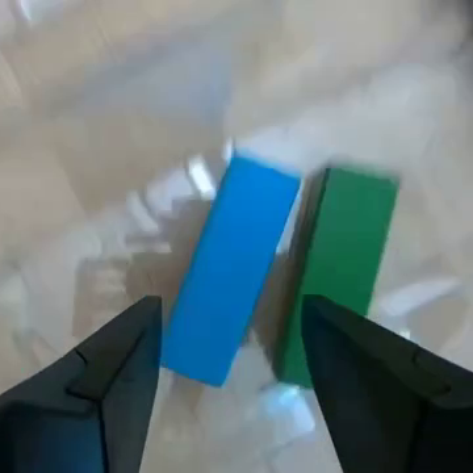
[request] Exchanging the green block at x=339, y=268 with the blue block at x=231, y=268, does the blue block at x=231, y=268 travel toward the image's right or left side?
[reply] right
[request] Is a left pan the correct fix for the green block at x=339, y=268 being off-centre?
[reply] no
